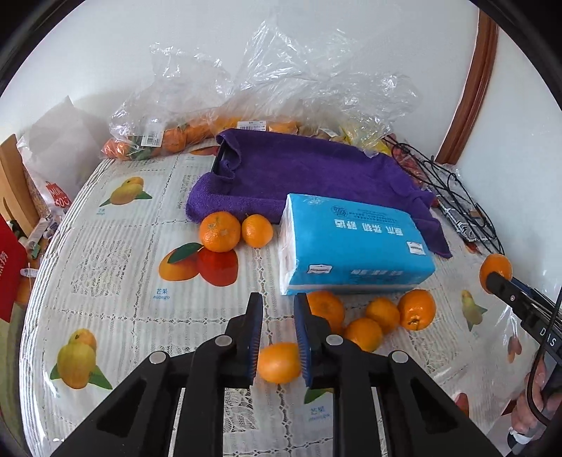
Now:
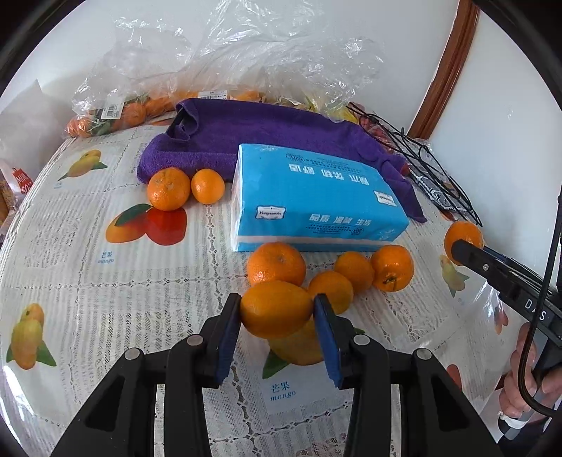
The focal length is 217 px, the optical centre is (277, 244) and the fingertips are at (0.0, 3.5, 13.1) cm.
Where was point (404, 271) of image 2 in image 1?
[427, 314]
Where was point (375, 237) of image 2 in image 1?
[405, 282]
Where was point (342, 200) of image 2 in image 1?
[380, 254]
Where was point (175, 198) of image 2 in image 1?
[227, 242]
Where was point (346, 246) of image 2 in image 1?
[380, 290]
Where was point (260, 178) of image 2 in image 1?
[311, 236]
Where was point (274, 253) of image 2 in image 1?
[320, 302]
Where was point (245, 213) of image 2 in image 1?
[298, 269]
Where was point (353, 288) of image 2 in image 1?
[382, 331]
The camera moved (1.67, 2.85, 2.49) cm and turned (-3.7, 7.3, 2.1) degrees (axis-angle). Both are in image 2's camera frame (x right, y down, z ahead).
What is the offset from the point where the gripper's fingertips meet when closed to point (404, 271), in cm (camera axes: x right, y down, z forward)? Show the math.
Match in image 1: (427, 314)
Lens distortion: too large to triangulate
Estimated depth ≈ 16.2 cm
Right of the camera ≈ 11.0 cm
Down from the camera ≈ 2.4 cm
Offset = (right, down, depth) − fingertips = (11.0, 2.4, 16.2) − (0.0, 3.5, 13.1) = (11.0, -1.1, 3.1) cm
Would closing now pinch that exact spot? no
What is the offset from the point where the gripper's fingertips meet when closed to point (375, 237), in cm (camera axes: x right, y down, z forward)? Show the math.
Match in image 1: (405, 282)
Lens distortion: too large to triangulate
Estimated depth ≈ 18.6 cm
Right of the camera ≈ 9.1 cm
Down from the camera ≈ -0.6 cm
Offset = (right, down, depth) − fingertips = (9.1, -0.6, 18.6) − (0.0, 3.5, 13.1) = (9.1, -4.1, 5.5) cm
Would closing now pinch that exact spot? no
